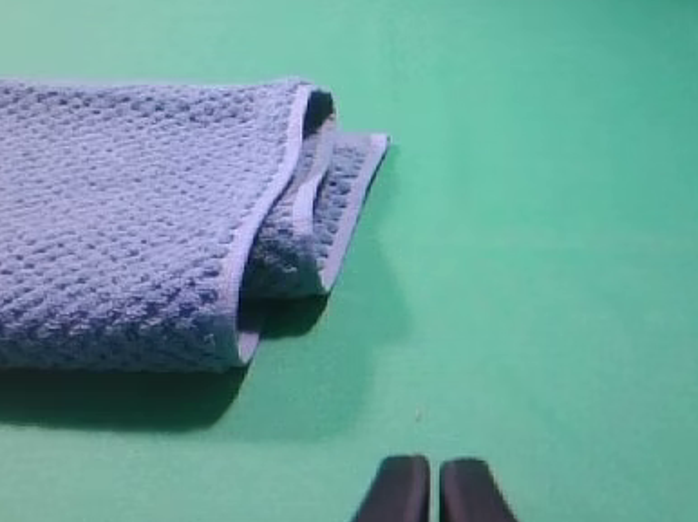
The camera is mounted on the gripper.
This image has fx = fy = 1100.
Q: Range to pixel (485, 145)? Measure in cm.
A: 52.3 centimeters
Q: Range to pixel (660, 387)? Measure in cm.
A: 37.8 centimeters
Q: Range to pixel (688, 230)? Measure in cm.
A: 46.3 centimeters
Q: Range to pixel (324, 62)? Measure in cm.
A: 60.6 centimeters
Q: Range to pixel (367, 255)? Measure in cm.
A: 44.3 centimeters
